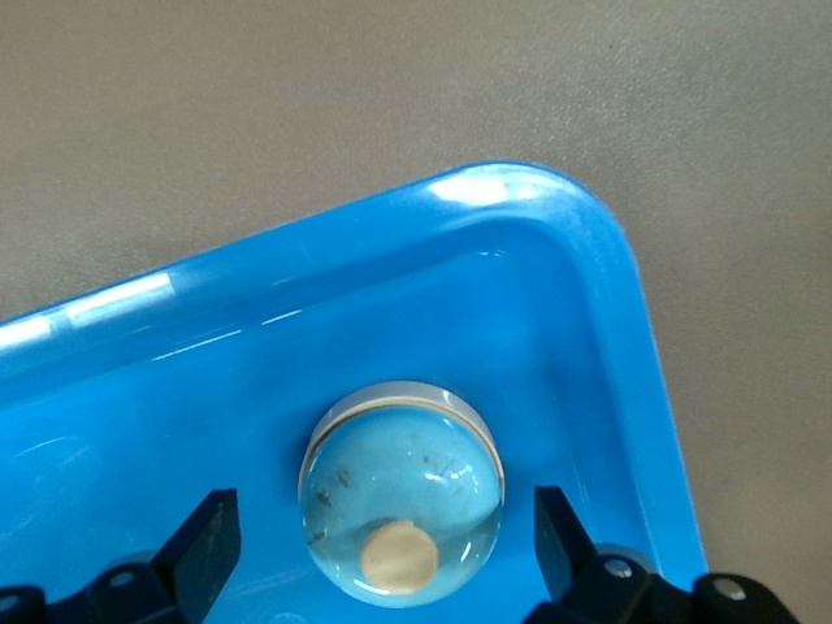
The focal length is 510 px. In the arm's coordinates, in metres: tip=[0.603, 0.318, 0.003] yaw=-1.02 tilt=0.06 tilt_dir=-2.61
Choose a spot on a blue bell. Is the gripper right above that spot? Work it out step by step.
Blue bell: pixel (399, 507)
Going straight down, the gripper lands at: (385, 497)
Gap right in the image ≈ 0.006 m
Gap up in the image ≈ 0.015 m
Image right, in the arm's axes = (cos(yaw), sin(yaw)) = (cos(-1.02), sin(-1.02)) = (0.523, -0.852)
Image up, in the arm's axes = (-sin(yaw), cos(yaw)) = (0.852, 0.523)
Move = gap right · image right + gap up · image up = 0.006 · (0.523, -0.852) + 0.015 · (0.852, 0.523) = (0.016, 0.003) m
Goal = tip + move = (0.603, 0.318) + (0.016, 0.003) = (0.619, 0.321) m
Distance to move = √(0.016² + 0.003²) = 0.016 m
Lined up (within 0.02 m)? 0.016 < 0.02, so yes
